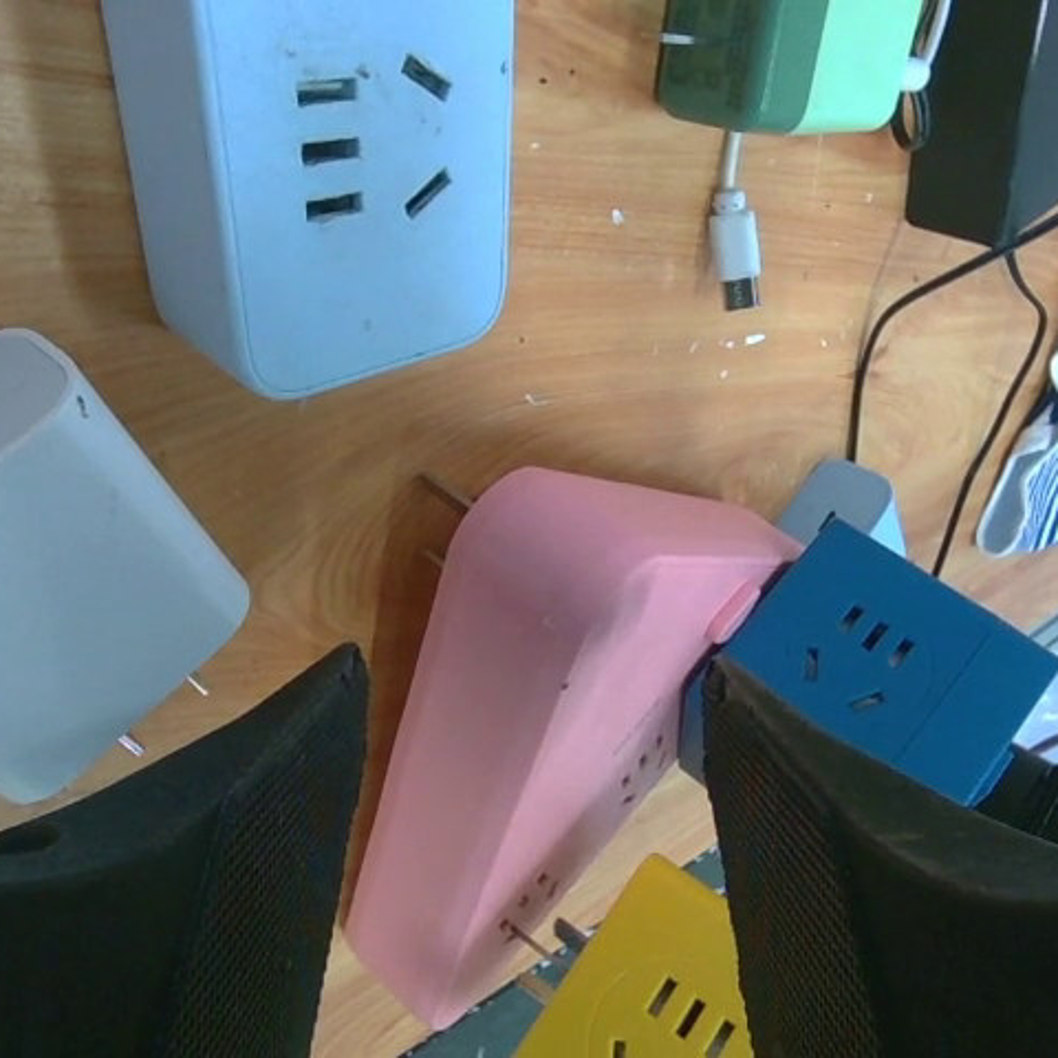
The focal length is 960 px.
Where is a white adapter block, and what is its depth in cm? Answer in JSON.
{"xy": [314, 109], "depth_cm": 10.6}
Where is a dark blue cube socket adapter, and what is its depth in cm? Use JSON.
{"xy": [891, 660], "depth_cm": 20.6}
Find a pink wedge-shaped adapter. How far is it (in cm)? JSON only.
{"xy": [605, 574], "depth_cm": 15.1}
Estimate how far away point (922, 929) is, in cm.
6.2
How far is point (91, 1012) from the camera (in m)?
0.06
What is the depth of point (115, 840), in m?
0.07
